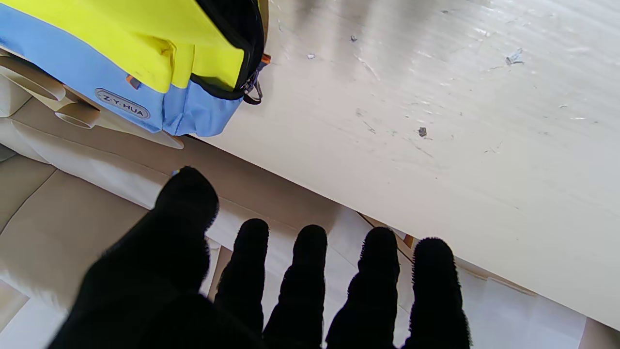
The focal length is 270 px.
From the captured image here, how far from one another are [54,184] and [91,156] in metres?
0.09

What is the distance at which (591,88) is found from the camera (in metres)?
0.16

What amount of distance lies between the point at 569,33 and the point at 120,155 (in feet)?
2.36

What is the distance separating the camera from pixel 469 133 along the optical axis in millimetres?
239

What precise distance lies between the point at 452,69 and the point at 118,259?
0.23 metres

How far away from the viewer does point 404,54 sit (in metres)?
0.20

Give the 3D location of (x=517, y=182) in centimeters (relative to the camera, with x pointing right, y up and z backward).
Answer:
(22.1, -0.3, -26.3)

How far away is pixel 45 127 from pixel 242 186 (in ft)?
1.66

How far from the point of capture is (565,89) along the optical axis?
0.17m

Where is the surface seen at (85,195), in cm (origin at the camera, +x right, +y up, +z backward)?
(-46.0, -3.3, -56.9)

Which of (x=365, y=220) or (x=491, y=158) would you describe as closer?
(x=491, y=158)

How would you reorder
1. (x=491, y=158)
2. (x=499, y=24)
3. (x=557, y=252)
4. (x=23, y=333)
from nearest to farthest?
(x=499, y=24) < (x=491, y=158) < (x=557, y=252) < (x=23, y=333)

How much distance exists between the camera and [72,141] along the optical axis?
610mm

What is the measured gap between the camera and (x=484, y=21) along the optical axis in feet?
0.53

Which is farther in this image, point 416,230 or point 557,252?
point 416,230

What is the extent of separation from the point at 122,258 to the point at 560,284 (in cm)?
59.0

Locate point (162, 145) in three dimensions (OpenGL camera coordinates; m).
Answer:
(-0.317, 0.081, -0.620)

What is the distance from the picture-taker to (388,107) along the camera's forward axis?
25.6 centimetres

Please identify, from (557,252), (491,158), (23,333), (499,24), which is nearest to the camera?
(499,24)

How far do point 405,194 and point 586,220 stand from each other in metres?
0.18

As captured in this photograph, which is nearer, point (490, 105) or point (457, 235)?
point (490, 105)

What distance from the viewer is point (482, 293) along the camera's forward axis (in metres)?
0.56

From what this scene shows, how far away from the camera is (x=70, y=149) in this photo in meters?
0.60
